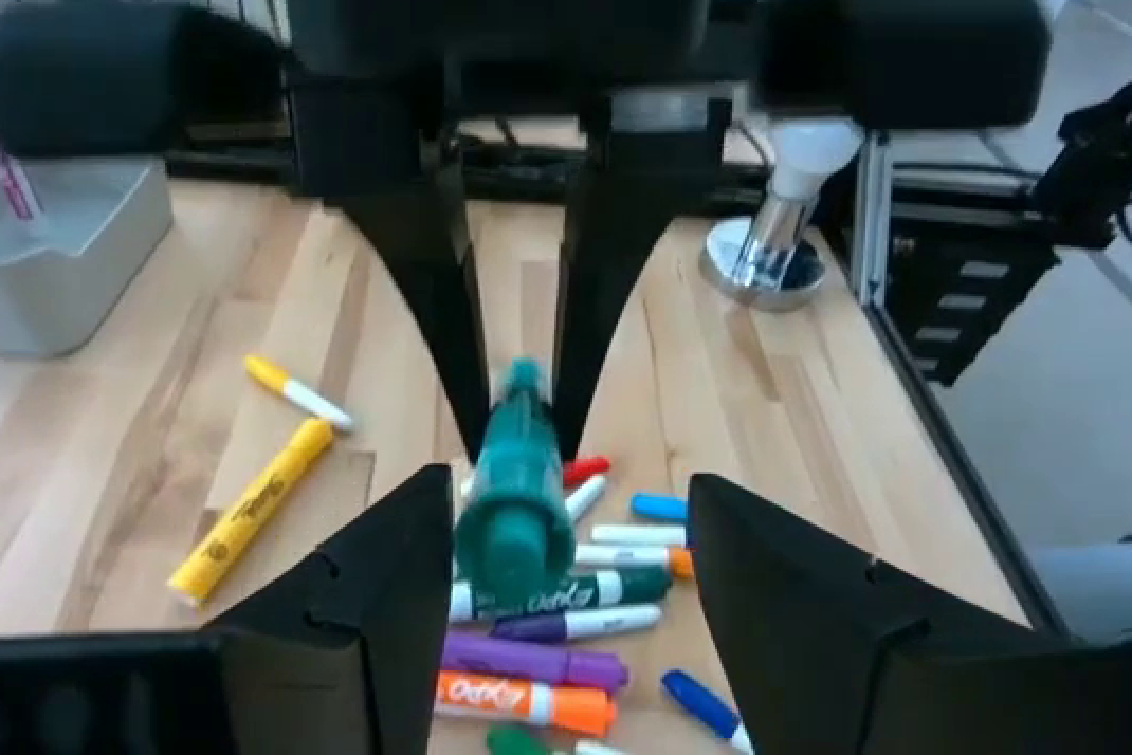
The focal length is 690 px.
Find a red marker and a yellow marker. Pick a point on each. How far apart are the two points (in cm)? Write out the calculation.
Red marker: at (15, 185), depth ≈ 47.6 cm
Yellow marker: at (195, 578), depth ≈ 32.6 cm
Difference across the image ≈ 30.6 cm
Depth difference = 47.6 - 32.6 = 15.0 cm
Straight-line distance = √(difference across the image² + depth difference²) = √(30.6² + 15.0²) = 34.1 cm
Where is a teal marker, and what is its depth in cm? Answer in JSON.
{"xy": [612, 586], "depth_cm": 34.5}
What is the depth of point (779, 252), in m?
0.536
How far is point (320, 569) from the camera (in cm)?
7.1
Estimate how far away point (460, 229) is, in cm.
15.1
